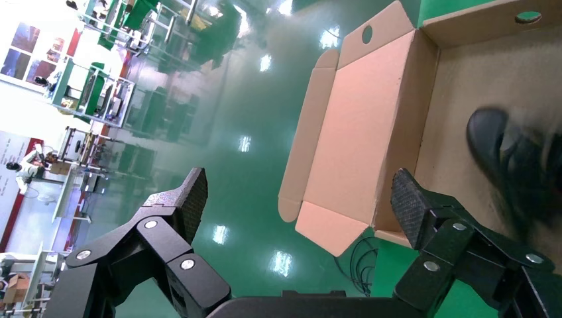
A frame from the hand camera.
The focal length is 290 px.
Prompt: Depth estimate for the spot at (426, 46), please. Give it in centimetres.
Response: 33

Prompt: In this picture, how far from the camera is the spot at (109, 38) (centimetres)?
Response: 508

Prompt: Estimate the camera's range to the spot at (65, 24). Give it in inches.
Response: 205

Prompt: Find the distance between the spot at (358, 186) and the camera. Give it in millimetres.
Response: 361

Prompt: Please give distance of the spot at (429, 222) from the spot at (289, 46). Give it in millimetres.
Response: 1906

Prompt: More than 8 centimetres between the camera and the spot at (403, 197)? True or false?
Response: True.

